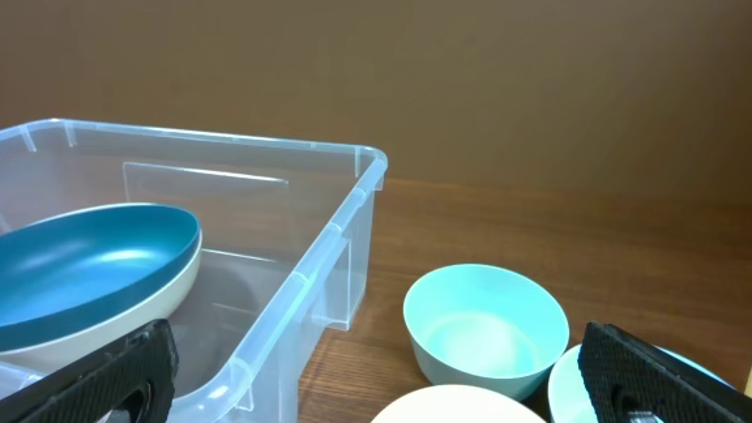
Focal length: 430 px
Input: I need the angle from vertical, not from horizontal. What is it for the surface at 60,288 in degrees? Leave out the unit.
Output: 85
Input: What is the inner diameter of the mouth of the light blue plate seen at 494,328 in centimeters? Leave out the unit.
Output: 10.9
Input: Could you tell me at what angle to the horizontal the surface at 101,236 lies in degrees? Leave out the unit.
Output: 42
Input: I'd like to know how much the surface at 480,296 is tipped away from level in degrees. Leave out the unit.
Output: 77
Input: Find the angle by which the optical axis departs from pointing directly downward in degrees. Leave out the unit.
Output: 61
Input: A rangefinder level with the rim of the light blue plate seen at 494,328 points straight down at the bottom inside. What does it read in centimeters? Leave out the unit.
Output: 4.6
